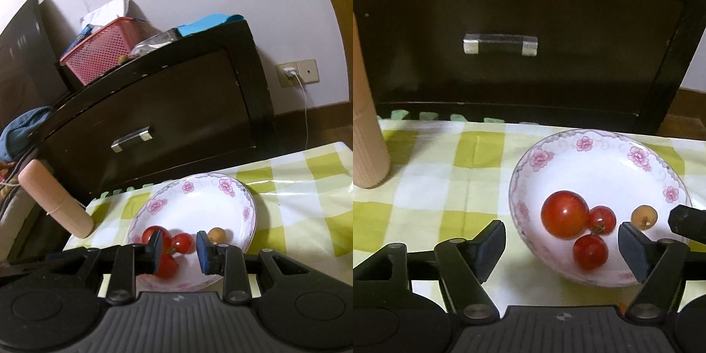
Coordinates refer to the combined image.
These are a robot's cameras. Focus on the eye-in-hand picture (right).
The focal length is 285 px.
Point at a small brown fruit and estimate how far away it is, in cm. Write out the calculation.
Pixel: (644, 217)
Edge pixels: (635, 208), (652, 226)
Span in the image = √((652 − 635)² + (226 − 208)²) = 25 px
Actual span ≈ 2.4 cm
Distance = focal length × actual span / span in the image = 285 × 2.4 / 25 = 27.4 cm
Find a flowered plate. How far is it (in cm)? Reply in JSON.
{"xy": [640, 154], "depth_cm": 32.3}
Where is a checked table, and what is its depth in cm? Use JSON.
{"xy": [432, 179], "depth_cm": 28.5}
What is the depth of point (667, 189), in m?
0.300
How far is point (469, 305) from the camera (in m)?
0.063
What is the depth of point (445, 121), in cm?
34.5
